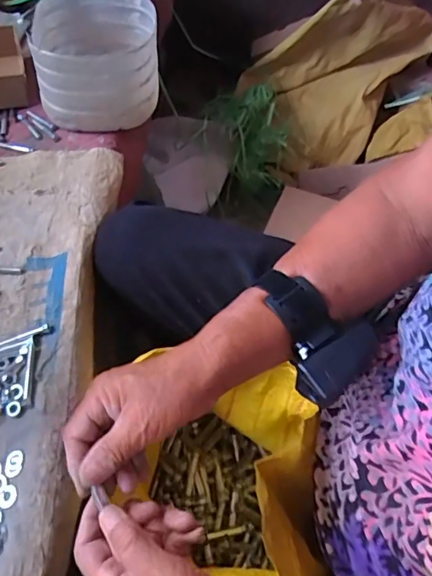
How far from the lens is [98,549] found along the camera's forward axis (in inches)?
13.13

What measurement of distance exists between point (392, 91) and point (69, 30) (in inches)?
33.62

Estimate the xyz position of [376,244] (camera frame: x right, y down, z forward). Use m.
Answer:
(0.119, -0.035, 0.387)

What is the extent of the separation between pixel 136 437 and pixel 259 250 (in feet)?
0.789

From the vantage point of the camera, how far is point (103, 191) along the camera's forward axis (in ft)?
1.865

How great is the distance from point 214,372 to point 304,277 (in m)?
0.101

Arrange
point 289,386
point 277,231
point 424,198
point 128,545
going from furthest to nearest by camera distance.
1. point 277,231
2. point 289,386
3. point 424,198
4. point 128,545

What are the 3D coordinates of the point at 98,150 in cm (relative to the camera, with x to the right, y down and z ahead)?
(-15.5, -18.1, 60.7)

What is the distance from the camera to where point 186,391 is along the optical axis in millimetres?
347

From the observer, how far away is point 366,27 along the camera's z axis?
1.036 metres

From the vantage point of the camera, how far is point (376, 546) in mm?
378

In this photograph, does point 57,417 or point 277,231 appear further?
point 277,231

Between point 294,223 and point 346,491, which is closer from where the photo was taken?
point 346,491

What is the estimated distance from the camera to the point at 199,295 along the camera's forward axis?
49.6 cm

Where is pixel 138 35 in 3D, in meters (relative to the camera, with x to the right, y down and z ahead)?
(-0.111, -0.360, 0.653)

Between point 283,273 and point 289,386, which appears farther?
point 289,386

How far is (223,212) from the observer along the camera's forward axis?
3.560 feet

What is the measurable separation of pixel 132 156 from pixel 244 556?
519 mm

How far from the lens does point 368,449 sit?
0.374 metres

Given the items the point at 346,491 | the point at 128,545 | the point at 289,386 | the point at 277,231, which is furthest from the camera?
the point at 277,231

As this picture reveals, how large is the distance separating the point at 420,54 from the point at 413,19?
0.324 ft

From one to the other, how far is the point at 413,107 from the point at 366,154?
165 mm

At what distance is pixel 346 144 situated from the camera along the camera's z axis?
44.81 inches
